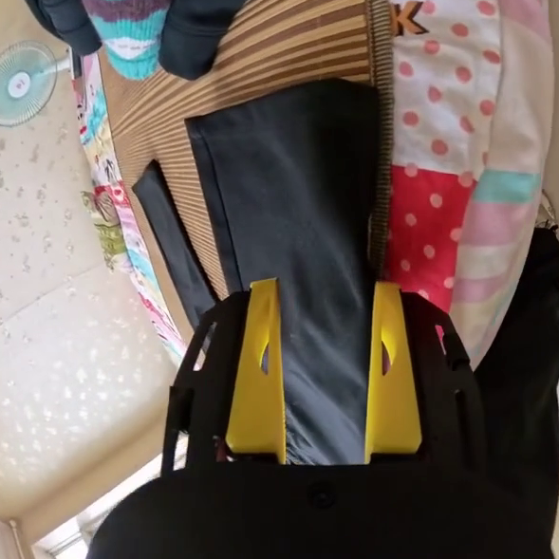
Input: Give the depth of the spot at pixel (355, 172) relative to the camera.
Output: roughly 6.4 in
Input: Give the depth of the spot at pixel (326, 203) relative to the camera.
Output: roughly 7.0 in
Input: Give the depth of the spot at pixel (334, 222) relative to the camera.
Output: roughly 7.1 in
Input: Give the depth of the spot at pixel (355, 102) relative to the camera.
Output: roughly 5.5 in
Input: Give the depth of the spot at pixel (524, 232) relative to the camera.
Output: roughly 5.7 in
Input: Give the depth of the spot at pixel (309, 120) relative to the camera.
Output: roughly 6.1 in
